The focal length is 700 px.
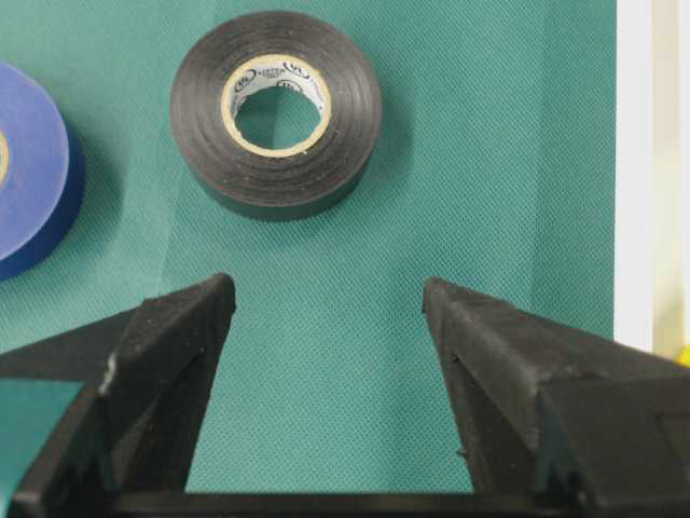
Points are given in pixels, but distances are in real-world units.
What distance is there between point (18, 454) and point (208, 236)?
166 millimetres

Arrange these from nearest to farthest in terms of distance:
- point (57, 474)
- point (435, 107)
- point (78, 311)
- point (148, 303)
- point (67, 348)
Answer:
1. point (57, 474)
2. point (67, 348)
3. point (148, 303)
4. point (78, 311)
5. point (435, 107)

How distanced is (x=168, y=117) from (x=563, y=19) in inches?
5.97

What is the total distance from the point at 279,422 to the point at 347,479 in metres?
0.029

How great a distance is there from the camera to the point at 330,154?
0.753ft

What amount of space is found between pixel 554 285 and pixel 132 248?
146mm

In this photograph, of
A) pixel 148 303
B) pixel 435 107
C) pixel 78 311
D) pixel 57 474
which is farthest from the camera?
pixel 435 107

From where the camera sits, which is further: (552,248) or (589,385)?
(552,248)

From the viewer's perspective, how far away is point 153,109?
249 mm

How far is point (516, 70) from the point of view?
26.0cm

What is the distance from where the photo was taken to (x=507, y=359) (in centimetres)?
10.2

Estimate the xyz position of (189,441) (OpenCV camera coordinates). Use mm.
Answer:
(-28, 31, 127)

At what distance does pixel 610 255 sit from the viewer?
0.804ft

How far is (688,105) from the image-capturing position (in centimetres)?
25.9

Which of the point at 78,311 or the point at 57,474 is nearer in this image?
the point at 57,474

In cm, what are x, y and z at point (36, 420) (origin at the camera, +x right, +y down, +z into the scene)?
(-3.5, 1.7, 7.9)

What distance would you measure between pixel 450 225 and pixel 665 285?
3.05 inches

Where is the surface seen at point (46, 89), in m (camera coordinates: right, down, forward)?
(-0.104, -0.064, 0.248)

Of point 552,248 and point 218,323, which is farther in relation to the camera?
point 552,248

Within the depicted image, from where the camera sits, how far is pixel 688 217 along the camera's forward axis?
0.818 feet

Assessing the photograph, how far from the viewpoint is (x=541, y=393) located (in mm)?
90

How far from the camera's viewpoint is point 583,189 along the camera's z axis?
250 millimetres

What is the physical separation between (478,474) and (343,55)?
160 millimetres
